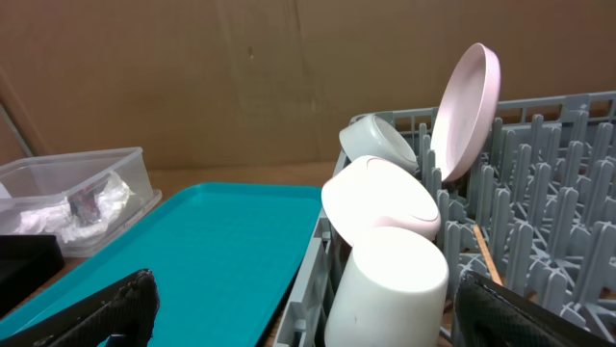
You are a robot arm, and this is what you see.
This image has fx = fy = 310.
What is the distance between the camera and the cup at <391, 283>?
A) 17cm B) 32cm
A) 17cm
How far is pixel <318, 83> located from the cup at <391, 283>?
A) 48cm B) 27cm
A) 48cm
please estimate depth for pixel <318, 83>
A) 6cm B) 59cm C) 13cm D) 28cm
B) 59cm
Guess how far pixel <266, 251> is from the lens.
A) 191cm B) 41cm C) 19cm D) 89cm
B) 41cm
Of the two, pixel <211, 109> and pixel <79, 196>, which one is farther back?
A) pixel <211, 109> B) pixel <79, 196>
A) pixel <211, 109>
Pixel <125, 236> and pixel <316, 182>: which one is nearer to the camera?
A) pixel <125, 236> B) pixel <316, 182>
A) pixel <125, 236>
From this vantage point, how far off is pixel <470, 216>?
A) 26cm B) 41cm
B) 41cm
